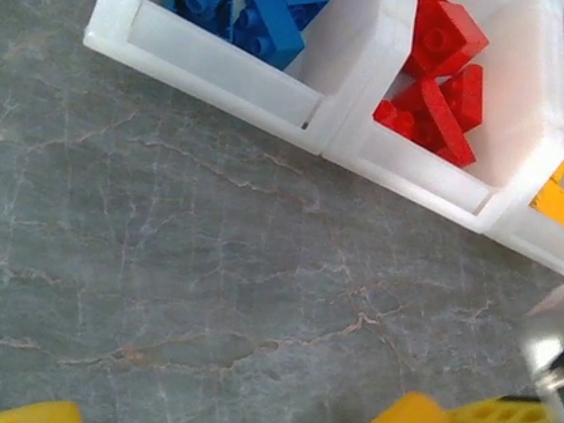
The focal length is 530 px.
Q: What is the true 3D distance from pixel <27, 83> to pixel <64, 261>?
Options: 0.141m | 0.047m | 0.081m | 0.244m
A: 0.081m
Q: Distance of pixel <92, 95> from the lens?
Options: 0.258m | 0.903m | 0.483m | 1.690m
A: 0.258m
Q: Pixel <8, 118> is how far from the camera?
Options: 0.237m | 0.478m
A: 0.237m
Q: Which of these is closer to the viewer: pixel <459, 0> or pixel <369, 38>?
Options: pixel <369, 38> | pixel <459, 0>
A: pixel <369, 38>
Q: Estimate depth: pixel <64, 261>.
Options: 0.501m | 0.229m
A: 0.229m
